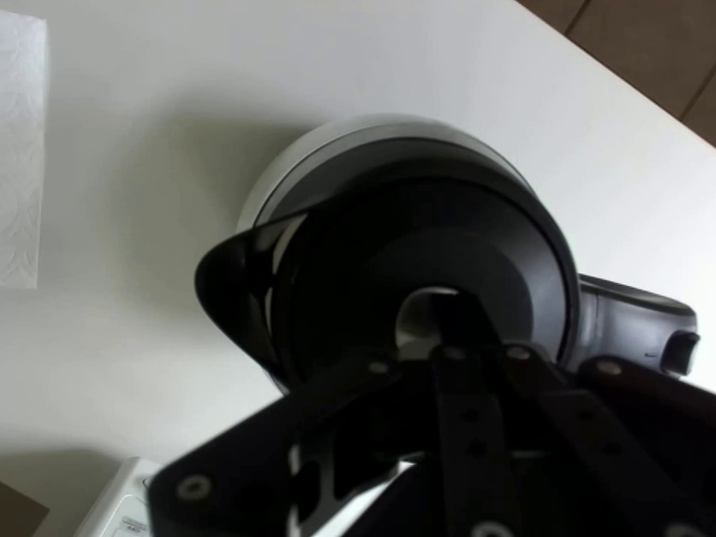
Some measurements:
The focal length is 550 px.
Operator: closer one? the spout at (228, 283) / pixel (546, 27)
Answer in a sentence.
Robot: In the comparison between the spout at (228, 283) and pixel (546, 27), the closer to the camera is the spout at (228, 283).
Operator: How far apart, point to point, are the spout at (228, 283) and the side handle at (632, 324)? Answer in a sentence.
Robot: The 3D distance between the spout at (228, 283) and the side handle at (632, 324) comes to 15 cm.
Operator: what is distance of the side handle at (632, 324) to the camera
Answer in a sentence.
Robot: Along the camera's viewing axis, the side handle at (632, 324) is 20 cm out.
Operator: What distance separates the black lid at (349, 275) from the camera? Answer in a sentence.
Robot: From the lens, the black lid at (349, 275) is about 17 cm away.
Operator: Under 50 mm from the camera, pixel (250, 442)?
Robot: no
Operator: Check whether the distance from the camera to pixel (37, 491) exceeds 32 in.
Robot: no
